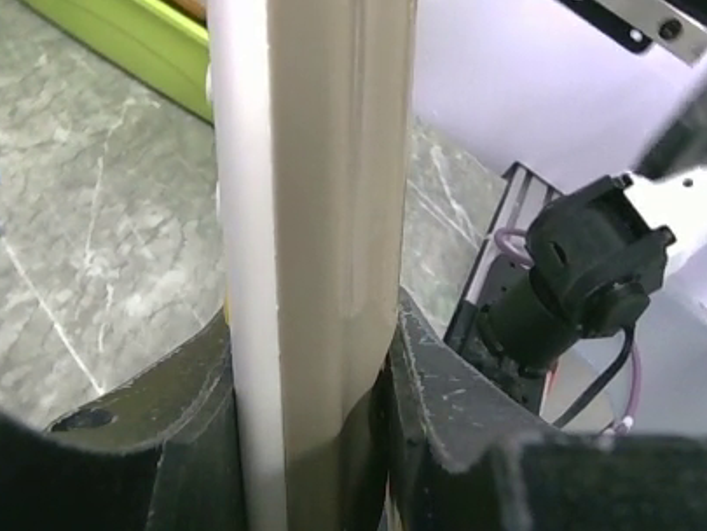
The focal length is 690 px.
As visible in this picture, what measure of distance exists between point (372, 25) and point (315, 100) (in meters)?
0.011

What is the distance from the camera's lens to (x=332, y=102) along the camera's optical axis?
6.8 centimetres

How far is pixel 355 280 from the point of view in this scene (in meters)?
0.083

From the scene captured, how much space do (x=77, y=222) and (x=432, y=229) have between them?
0.300 m

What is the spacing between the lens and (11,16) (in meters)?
0.498

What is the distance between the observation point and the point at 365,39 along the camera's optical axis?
2.74 inches

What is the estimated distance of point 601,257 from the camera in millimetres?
423

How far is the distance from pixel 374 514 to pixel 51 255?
326 millimetres

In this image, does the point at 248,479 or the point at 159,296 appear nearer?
the point at 248,479

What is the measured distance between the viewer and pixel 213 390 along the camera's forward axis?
3.50 inches

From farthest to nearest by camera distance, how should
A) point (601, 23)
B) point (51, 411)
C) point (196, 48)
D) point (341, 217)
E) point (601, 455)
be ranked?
point (196, 48) > point (51, 411) > point (601, 23) > point (341, 217) > point (601, 455)

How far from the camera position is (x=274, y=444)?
0.090 m

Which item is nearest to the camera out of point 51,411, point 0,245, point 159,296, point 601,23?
point 601,23

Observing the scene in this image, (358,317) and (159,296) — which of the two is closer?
(358,317)

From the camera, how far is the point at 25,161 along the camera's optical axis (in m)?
0.419

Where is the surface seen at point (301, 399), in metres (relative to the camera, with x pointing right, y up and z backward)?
(-0.006, -0.016, -0.086)

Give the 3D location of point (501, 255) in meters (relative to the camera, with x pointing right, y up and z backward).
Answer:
(0.132, 0.009, -0.609)

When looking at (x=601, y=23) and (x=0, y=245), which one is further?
(x=0, y=245)

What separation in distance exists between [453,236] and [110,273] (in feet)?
1.014

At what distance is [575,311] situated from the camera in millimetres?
444

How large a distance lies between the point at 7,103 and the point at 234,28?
44.3 cm

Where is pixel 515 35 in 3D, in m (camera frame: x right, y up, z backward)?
(0.167, 0.236, -0.684)

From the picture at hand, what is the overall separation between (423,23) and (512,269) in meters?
0.291
